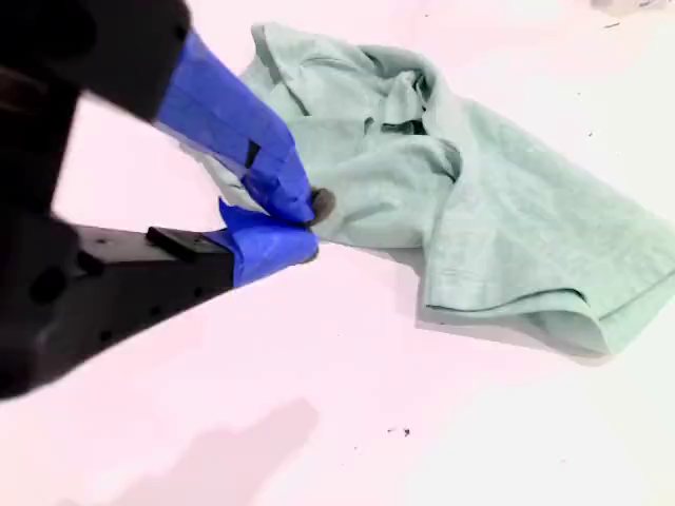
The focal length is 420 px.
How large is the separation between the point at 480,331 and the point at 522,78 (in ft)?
0.48

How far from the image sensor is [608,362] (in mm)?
172

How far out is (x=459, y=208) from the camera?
0.624 feet

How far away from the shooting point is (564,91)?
223 mm

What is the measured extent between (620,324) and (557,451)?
5.9 centimetres

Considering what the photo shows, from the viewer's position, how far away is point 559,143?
0.21 m

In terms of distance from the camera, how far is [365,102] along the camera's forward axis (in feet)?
0.75

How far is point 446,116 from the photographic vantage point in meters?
0.21

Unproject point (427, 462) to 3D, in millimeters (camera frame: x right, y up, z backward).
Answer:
(36, -85, -172)

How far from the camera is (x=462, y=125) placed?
8.29 inches

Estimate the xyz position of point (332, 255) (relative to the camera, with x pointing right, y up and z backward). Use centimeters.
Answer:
(-0.4, 0.2, -21.8)

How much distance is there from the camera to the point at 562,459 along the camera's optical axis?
6.41 inches

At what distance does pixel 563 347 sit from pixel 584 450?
41mm

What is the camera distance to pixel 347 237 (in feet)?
0.70

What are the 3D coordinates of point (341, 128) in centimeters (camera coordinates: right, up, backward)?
(0.0, 6.9, -22.0)

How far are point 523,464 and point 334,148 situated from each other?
17.0cm
